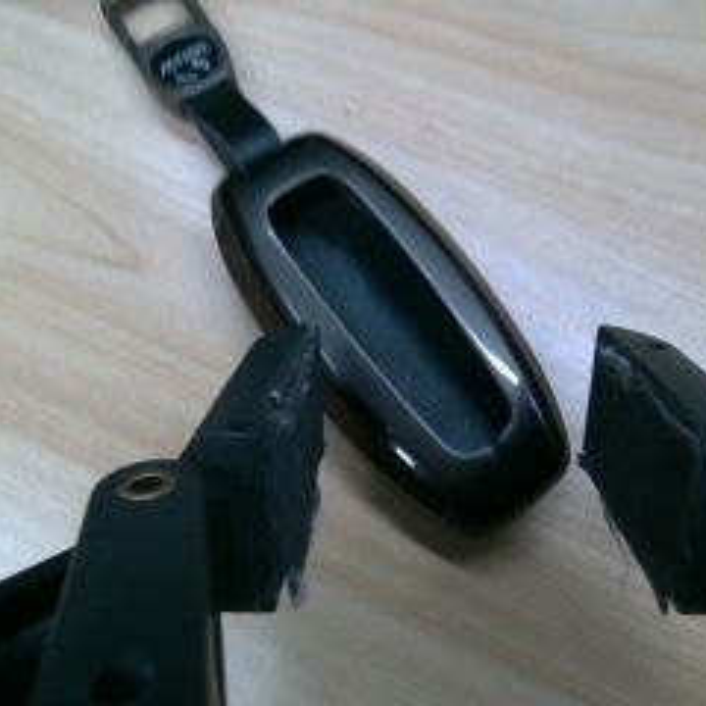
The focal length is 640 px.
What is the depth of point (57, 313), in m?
0.134
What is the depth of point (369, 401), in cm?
11.3
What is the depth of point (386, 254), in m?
0.125
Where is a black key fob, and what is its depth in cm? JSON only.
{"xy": [342, 260], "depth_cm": 12.7}
